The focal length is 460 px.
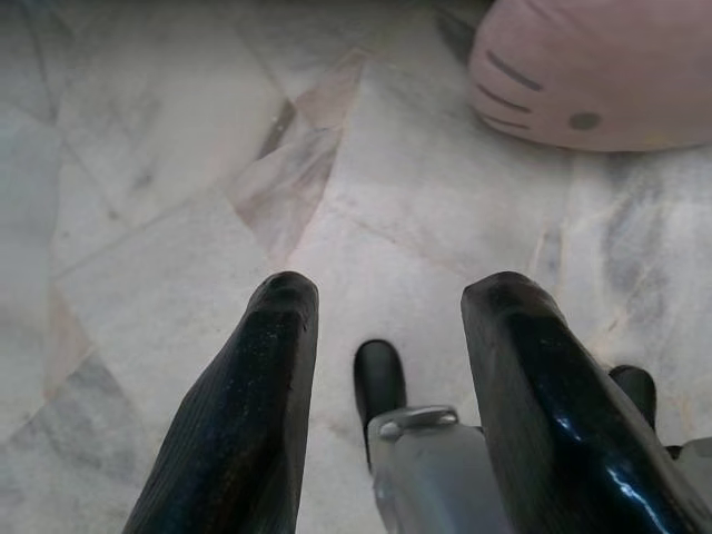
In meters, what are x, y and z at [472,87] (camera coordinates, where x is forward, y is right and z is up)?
(0.589, 0.150, 0.233)

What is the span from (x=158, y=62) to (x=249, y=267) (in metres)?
0.39

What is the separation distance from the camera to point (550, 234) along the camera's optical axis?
2.140 ft

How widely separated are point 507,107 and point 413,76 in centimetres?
18.7

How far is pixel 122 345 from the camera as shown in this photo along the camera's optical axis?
0.67m

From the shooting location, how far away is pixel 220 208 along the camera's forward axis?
68.3 centimetres

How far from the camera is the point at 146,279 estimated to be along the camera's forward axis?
2.219 feet

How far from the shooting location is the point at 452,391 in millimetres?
632

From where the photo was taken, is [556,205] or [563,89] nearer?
[563,89]

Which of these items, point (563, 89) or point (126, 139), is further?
point (126, 139)

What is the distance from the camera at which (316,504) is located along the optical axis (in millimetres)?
624

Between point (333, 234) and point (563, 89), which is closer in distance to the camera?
point (563, 89)

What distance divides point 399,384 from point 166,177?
0.47m

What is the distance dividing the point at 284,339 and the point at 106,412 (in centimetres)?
71.6

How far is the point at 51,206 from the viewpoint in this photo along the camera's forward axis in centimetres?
70.2

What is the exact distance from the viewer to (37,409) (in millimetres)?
666

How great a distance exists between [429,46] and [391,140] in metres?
0.17

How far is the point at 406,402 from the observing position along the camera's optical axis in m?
0.63

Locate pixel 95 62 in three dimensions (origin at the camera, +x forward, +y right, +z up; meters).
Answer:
(0.763, -0.443, 0.342)

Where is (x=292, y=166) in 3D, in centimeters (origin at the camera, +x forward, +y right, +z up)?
(68.3, -9.9, 15.0)

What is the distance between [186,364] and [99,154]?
0.36m
